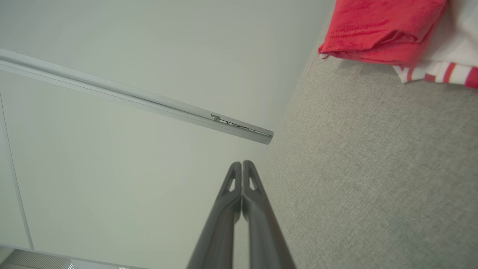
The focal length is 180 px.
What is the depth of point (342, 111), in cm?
20.9
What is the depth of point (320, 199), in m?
0.199
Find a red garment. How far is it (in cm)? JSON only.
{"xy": [381, 29], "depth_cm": 14.9}
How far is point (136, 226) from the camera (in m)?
0.920
